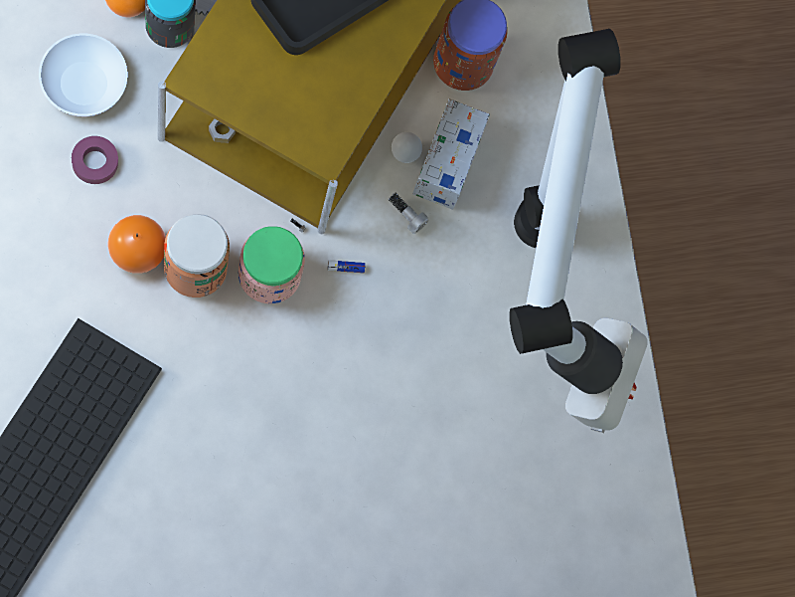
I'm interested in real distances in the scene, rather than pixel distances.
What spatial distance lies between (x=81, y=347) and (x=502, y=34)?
699 millimetres

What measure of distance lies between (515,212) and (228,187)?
0.397 m

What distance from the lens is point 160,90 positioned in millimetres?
2783

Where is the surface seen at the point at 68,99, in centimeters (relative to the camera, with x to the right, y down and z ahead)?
(-45.0, -27.2, 297.1)

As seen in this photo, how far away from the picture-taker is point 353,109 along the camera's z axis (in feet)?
9.179

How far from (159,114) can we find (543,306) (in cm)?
65.4

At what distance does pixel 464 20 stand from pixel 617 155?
3.180ft

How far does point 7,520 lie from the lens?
9.179 ft

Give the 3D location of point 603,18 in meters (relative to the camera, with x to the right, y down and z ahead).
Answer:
(0.370, -0.501, 3.894)

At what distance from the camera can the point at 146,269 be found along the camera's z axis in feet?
9.449

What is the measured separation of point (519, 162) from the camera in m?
3.022

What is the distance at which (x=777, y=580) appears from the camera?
143.92 inches

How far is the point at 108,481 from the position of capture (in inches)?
111.91

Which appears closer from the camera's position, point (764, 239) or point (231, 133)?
point (231, 133)

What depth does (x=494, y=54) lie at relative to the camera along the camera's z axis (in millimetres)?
2926

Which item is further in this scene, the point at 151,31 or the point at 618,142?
the point at 618,142
